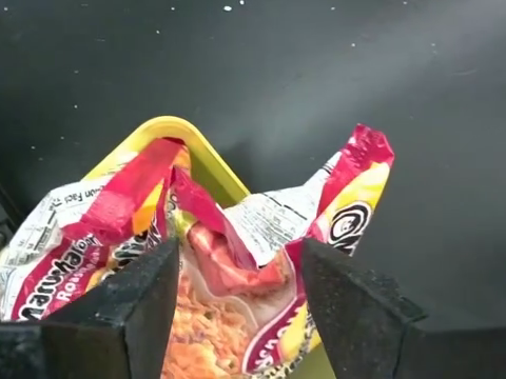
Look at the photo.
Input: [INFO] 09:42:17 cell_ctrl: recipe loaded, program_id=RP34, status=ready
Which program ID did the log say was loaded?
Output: The loaded program ID is RP34.
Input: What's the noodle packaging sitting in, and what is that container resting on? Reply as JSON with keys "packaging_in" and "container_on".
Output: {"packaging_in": "yellow bin", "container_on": "dark surface"}
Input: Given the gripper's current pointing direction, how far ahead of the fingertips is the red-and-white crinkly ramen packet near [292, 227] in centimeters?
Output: Around 1.1 centimetres to go.
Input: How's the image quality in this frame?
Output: A bit soft, but readable
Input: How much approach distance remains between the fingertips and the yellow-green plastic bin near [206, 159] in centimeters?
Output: Looks like 6.3 centimetres.
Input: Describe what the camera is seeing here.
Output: Two dark gripper fingers are over a crinkly Maruchan noodle packet in a yellow bin, on a dark surface dotted with small pale specks.
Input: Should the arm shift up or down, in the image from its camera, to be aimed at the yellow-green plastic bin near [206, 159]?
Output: Needs to go up.
